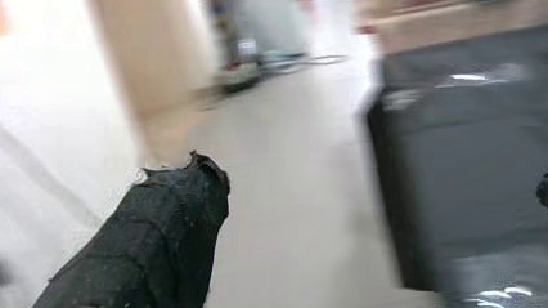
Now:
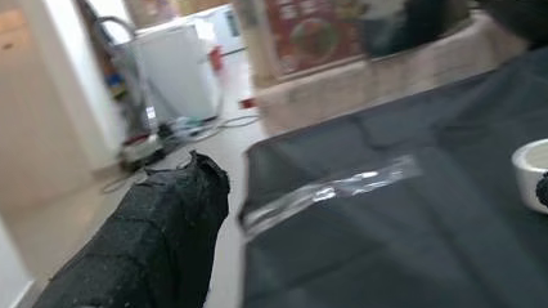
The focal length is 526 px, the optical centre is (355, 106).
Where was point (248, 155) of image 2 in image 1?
[381, 64]
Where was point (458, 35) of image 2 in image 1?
out of view
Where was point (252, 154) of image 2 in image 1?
[385, 63]
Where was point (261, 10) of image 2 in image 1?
out of view
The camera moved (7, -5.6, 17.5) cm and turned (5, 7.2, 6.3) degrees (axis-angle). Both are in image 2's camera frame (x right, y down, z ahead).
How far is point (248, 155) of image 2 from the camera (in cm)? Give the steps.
Match in image 1: (381, 64)
Lens distortion: small
Corrected for the turn = (381, 64) rotated by (-5, -7.2, -6.3) degrees = (313, 111)
Parallax in x = 313 - 248 = 65 px
Pixels from centre = 313 - 355 = -42 px
Depth = (focal length * move right - pixels from centre * move ahead) / parallax = (526 * 7 - (-42) * 17.5) / 65 = (3682 - (-735)) / 65 = 4417 / 65 = 68.0 cm
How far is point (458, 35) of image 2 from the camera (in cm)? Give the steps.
Match in image 1: out of view, so can't triangulate
Depth ≈ 108.5 cm
